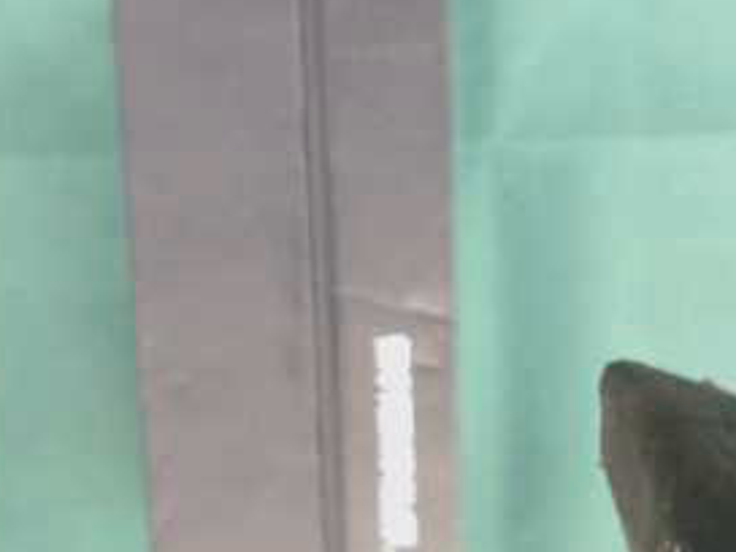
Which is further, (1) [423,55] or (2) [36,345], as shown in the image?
(2) [36,345]

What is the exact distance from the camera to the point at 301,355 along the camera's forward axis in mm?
294

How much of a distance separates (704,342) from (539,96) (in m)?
0.064

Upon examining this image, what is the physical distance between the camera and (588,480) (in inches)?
15.29

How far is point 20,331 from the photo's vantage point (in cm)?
38.3

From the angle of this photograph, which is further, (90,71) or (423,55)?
(90,71)

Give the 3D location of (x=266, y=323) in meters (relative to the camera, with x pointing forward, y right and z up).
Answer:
(0.293, -0.017, -0.008)

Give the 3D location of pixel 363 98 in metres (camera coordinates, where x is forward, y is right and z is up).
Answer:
(0.286, -0.001, 0.029)

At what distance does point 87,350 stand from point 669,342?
0.126 m

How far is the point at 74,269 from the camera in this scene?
0.381 metres

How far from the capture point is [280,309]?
0.960 feet

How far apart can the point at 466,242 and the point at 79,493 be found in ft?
0.336

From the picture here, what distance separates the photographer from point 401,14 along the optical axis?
28.3 cm

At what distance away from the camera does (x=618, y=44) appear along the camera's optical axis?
370 mm

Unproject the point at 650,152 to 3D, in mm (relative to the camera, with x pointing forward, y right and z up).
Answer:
(374, 59, 26)

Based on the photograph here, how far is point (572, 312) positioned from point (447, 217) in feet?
0.323

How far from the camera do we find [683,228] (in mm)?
377

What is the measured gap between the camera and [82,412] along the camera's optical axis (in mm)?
386

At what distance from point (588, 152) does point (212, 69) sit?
114mm

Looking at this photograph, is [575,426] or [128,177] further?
[575,426]

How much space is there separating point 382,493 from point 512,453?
0.313 ft
